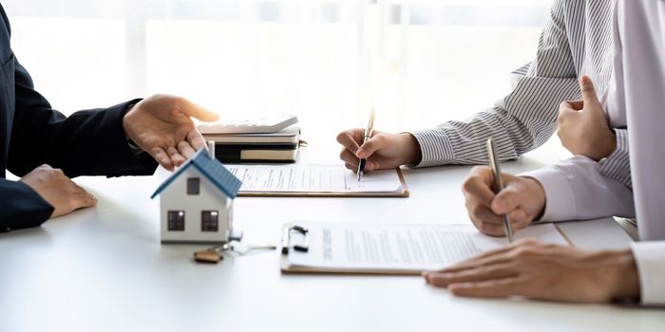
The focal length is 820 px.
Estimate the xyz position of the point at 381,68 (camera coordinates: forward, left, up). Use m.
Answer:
(3.11, -0.19, 0.37)

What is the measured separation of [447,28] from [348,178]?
170 cm

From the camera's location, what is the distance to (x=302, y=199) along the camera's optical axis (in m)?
1.43

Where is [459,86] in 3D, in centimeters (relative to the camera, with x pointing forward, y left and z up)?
(318, -49, 31)

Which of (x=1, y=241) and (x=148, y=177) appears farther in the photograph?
(x=148, y=177)

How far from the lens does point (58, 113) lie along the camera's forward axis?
178 cm

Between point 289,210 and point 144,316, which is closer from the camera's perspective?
point 144,316

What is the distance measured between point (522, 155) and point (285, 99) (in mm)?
1490

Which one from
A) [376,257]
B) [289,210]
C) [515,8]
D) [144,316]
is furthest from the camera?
[515,8]

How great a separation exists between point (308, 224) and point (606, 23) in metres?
0.70

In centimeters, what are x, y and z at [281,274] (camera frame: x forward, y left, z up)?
(106, 7, -14)

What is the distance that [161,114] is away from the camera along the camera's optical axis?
1557mm

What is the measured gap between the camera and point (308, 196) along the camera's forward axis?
1.44 meters

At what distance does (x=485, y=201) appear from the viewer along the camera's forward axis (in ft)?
3.95

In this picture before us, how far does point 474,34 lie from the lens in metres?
3.11

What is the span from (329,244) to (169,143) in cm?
50

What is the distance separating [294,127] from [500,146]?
0.44 meters

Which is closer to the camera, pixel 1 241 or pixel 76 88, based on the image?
pixel 1 241

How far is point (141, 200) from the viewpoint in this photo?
142cm

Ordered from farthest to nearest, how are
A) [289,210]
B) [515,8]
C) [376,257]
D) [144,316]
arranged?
[515,8], [289,210], [376,257], [144,316]

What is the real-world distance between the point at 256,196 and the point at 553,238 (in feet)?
1.71

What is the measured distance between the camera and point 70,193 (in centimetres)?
134

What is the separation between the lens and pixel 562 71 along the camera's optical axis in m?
1.73
